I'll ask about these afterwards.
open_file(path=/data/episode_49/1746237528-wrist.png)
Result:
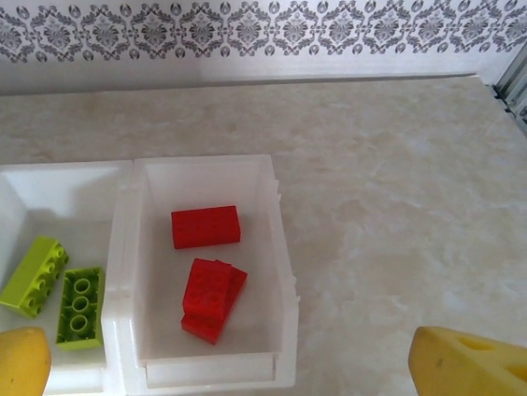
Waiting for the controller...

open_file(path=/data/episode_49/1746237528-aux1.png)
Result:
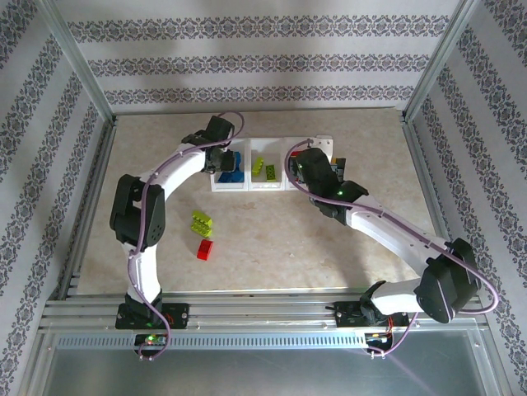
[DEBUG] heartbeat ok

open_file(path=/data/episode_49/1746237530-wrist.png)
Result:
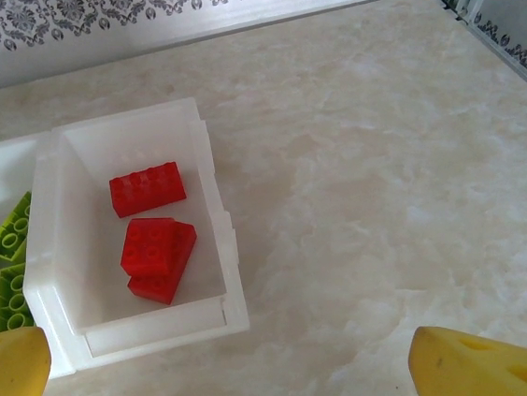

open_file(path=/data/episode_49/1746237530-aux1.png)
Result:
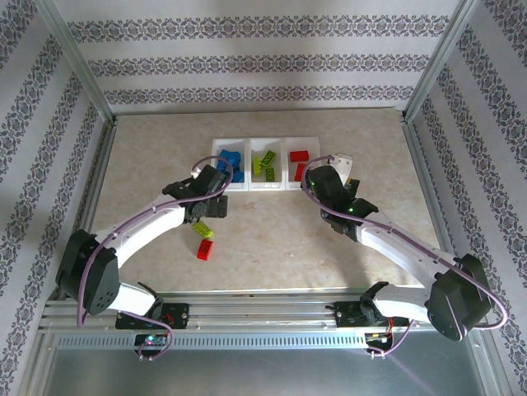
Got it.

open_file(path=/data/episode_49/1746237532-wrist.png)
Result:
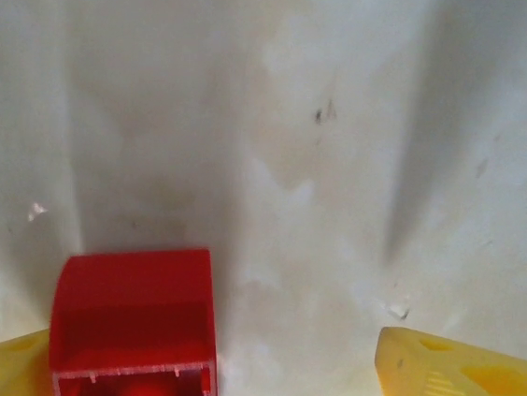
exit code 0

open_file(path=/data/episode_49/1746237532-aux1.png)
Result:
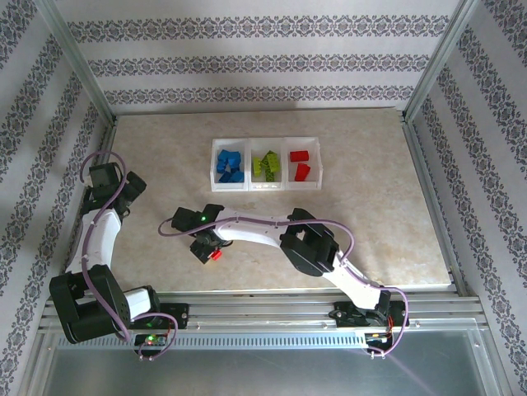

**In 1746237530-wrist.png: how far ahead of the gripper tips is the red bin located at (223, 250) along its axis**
0.126 m or so.

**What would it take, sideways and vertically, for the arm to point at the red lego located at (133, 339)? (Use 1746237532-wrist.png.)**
That's 0.020 m to the left and 0.017 m up.

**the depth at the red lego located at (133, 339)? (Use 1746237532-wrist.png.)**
Roughly 0.074 m from the viewpoint.

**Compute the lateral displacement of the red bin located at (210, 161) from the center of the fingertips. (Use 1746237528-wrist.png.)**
Just about 0.015 m to the left.

